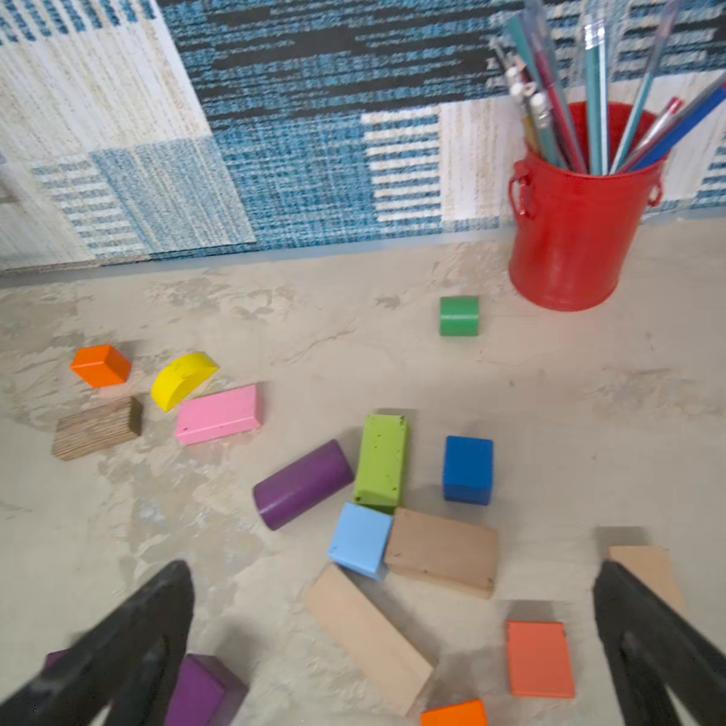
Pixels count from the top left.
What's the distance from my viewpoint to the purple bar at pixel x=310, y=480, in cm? 25.8 cm
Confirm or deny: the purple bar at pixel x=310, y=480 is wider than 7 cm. Nope
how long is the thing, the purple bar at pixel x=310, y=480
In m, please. 0.060 m
